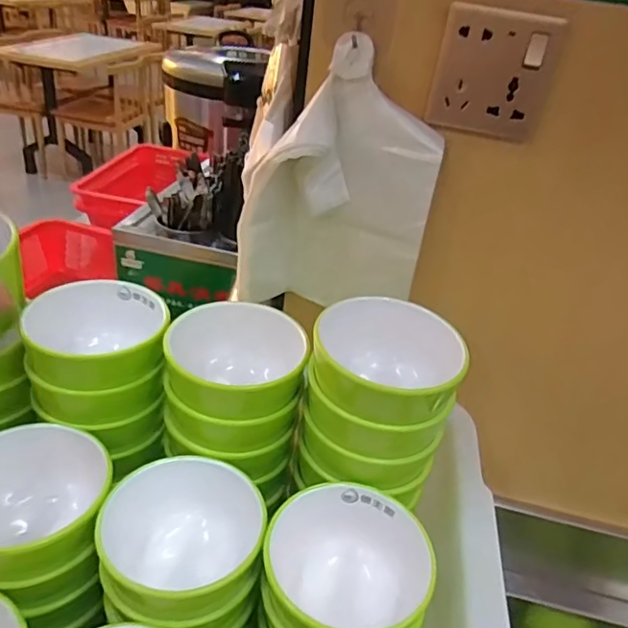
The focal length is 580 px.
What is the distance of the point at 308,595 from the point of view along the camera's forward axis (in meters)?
0.40

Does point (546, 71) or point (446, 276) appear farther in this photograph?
point (446, 276)

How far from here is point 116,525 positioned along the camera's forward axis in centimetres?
39.7

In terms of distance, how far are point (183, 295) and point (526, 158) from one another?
571mm

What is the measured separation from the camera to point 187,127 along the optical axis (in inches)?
62.08

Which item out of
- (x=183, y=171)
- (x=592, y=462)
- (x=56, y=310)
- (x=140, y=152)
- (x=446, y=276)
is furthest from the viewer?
(x=140, y=152)

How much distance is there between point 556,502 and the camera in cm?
64.6

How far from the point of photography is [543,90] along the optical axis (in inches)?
17.63

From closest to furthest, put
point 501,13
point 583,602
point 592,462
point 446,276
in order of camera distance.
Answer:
point 501,13, point 446,276, point 592,462, point 583,602

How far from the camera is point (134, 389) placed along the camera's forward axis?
44.3 cm

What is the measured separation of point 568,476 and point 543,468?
30 millimetres

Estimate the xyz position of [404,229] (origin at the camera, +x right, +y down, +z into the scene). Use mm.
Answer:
(78, -72, 493)

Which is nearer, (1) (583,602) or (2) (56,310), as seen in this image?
(2) (56,310)

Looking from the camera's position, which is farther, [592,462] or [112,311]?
[592,462]

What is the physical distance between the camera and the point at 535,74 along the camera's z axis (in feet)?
1.44

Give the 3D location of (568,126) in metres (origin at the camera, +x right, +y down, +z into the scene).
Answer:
(0.209, -0.154, 0.471)

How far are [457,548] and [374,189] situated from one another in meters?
0.29

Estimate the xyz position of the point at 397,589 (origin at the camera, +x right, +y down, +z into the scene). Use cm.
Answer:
(5.8, 19.1, 39.9)

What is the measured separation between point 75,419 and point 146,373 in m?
0.06

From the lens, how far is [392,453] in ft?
1.36

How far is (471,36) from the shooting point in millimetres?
437

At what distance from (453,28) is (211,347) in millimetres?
311

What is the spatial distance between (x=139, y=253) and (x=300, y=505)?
58.8 centimetres
